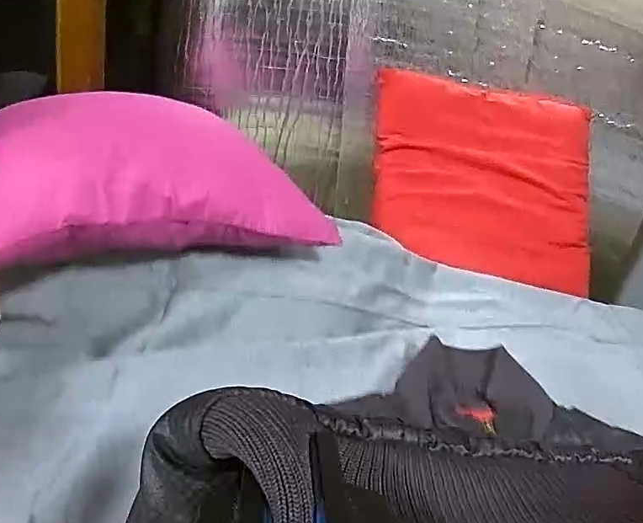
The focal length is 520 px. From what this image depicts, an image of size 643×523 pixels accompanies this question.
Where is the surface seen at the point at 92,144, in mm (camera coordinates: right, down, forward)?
(-207, -111, 433)

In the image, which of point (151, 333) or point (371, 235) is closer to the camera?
point (151, 333)

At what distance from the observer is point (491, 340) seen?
59.9 centimetres

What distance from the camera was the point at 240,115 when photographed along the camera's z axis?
3.094ft

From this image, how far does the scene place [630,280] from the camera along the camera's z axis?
1.043 meters

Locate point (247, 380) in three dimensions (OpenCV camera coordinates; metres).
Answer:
(-0.070, 0.112, 0.476)

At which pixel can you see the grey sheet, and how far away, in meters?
[117, 367], 0.461 meters

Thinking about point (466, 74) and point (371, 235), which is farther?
point (466, 74)

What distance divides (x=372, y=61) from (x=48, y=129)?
608 millimetres

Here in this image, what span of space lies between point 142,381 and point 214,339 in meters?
0.087

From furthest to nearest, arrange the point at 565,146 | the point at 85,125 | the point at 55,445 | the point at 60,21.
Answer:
1. the point at 565,146
2. the point at 60,21
3. the point at 85,125
4. the point at 55,445

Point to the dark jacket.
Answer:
(537, 494)

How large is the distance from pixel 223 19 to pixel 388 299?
589 mm

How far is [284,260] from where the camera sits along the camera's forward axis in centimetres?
56.7

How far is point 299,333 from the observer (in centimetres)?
52.8

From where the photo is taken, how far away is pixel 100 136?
44.3 centimetres

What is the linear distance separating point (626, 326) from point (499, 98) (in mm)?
438

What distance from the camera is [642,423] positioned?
1.629 ft

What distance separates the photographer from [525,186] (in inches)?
31.50
